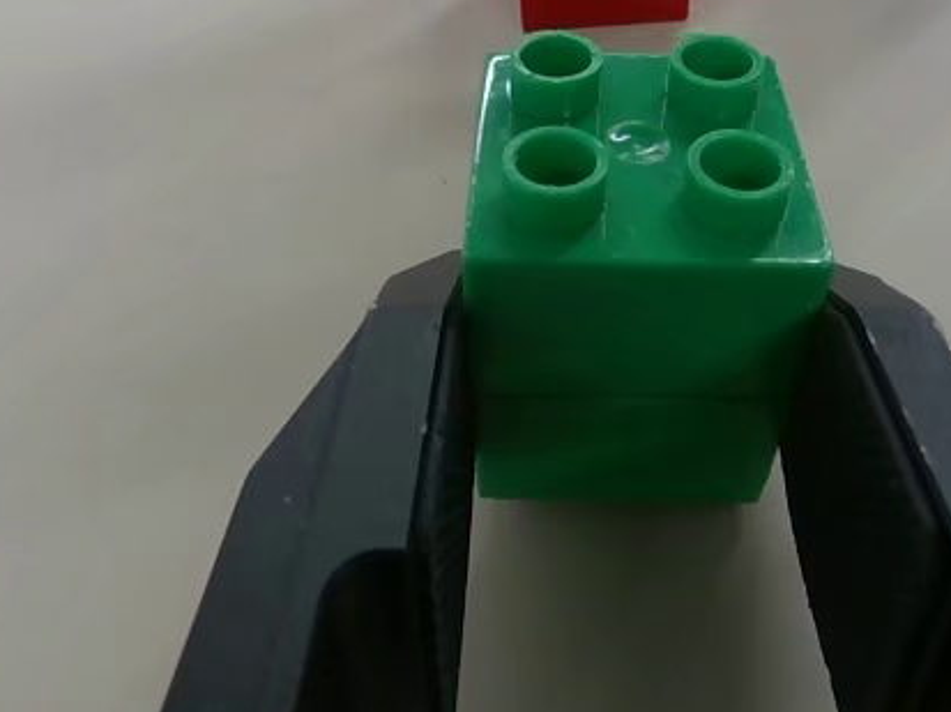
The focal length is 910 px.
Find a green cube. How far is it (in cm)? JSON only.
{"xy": [636, 273], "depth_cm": 7.8}
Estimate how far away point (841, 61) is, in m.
0.164
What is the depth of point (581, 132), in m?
0.083
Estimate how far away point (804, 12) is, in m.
0.176
